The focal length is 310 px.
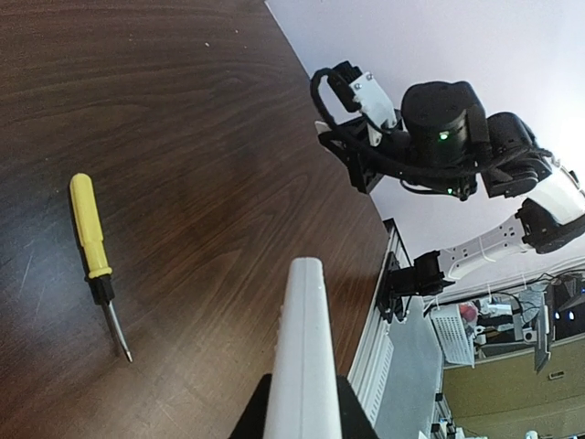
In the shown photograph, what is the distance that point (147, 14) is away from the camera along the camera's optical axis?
0.984ft

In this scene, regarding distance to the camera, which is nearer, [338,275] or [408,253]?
[338,275]

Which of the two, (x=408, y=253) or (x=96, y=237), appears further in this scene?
(x=408, y=253)

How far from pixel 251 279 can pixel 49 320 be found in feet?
0.714

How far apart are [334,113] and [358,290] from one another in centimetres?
42.3

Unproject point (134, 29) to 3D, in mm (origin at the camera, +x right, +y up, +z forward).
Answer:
(-199, 238, 279)

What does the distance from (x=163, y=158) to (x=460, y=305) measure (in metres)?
0.923

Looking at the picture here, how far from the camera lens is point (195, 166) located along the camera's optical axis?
31.6cm

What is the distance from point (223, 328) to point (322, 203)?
1.006 ft

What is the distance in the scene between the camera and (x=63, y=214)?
7.35 inches

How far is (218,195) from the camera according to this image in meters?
0.334

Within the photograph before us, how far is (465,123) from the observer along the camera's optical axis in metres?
0.220

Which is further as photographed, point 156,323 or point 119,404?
point 156,323

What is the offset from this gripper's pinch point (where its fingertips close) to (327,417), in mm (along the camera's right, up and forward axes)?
(4, 14, -37)

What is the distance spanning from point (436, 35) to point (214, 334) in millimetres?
734

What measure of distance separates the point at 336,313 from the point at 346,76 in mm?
343

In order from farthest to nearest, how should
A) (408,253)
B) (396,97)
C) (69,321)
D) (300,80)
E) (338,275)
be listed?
(408,253), (396,97), (300,80), (338,275), (69,321)

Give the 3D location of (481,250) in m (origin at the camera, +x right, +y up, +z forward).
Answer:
(0.330, -0.040, 0.497)

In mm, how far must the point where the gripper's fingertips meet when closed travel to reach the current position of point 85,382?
180

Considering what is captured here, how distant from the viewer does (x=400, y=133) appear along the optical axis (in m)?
0.311

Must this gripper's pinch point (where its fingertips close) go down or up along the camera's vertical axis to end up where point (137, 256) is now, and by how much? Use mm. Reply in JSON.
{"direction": "up", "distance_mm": 29}

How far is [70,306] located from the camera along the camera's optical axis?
17.4cm

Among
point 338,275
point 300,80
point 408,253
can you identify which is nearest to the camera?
point 338,275

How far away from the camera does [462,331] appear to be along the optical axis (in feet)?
2.932

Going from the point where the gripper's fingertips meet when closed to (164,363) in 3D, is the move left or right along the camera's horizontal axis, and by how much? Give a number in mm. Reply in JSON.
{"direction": "left", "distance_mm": 115}

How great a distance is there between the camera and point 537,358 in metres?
0.792

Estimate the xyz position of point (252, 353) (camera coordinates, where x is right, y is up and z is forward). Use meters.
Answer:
(-0.051, -0.133, 0.307)
